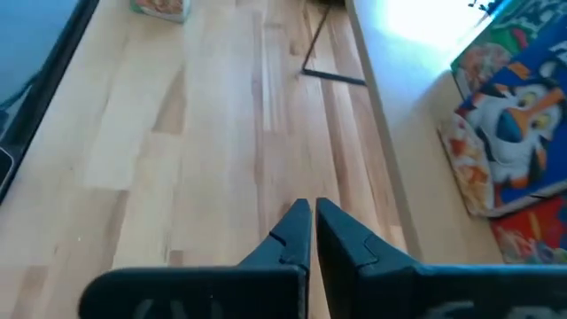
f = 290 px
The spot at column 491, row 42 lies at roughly 8.5in from the camera.
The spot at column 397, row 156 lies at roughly 7.4in from the camera.
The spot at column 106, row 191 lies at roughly 10.6in from the camera.
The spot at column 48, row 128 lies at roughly 11.2in from the camera.
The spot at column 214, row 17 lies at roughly 17.5in from the camera.
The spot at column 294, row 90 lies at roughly 16.0in from the camera.
